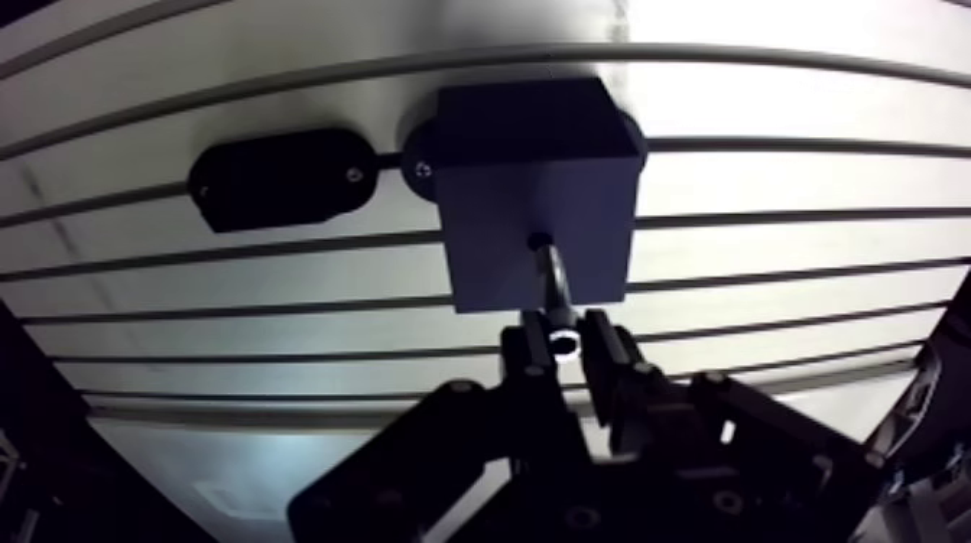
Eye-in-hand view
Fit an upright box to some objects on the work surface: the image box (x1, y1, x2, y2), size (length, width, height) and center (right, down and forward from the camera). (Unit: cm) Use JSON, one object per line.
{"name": "black plastic bracket", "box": [188, 129, 380, 233], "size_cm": [9.9, 4.0, 2.2], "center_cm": [-10.1, -4.6, 25.9]}

